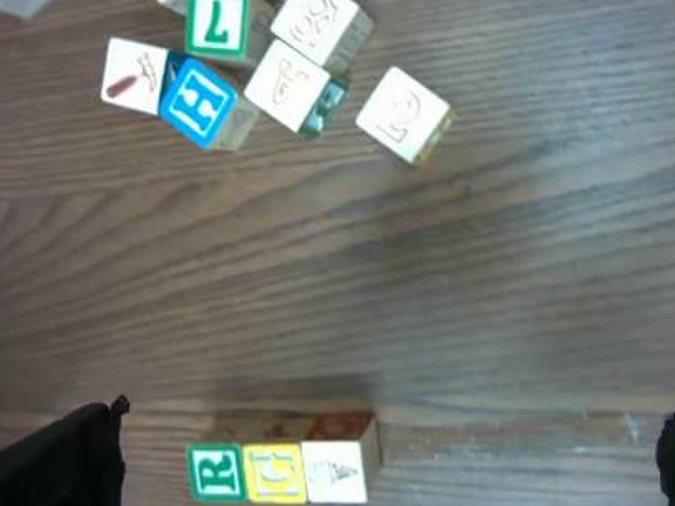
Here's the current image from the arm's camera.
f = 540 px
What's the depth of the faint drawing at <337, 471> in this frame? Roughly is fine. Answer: 26 cm
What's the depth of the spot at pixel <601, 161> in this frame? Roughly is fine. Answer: 23 cm
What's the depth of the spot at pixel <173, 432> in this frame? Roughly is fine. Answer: 32 cm
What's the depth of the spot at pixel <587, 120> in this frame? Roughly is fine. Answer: 23 cm
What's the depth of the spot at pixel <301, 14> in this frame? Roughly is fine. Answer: 23 cm
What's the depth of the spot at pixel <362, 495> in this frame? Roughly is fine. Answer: 25 cm
